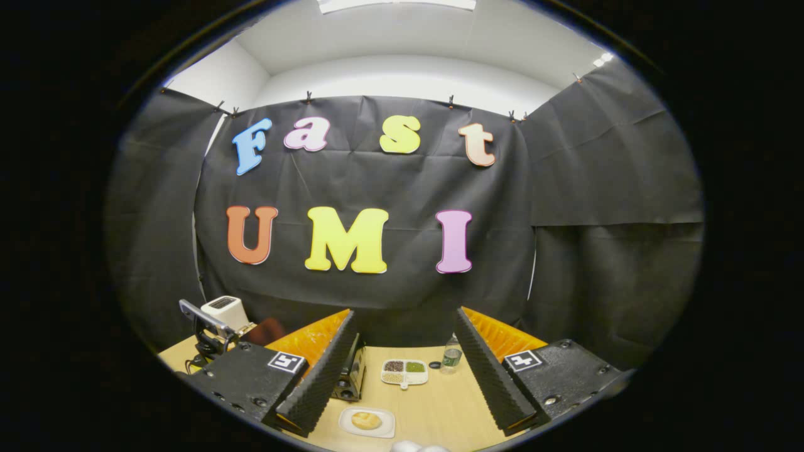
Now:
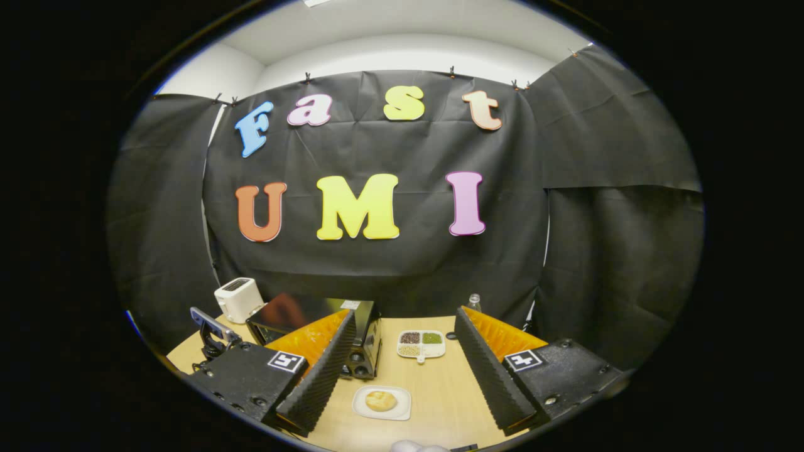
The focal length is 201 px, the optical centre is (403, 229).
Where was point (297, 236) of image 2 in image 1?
[285, 263]
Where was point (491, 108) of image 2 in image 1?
[486, 142]
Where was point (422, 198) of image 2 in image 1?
[411, 235]
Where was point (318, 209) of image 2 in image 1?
[308, 238]
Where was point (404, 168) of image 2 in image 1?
[396, 204]
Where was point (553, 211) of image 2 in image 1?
[539, 248]
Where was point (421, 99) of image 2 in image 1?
[417, 131]
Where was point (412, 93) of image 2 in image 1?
[409, 124]
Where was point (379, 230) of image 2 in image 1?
[366, 264]
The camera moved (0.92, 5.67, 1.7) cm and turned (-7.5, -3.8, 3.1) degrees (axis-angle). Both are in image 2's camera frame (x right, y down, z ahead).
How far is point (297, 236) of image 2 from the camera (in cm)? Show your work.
In image 1: (285, 263)
Lens distortion: too large to triangulate
Depth by eye ≈ 77.5 cm
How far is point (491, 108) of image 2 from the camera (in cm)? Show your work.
In image 1: (486, 142)
Lens distortion: too large to triangulate
Depth by eye ≈ 79.1 cm
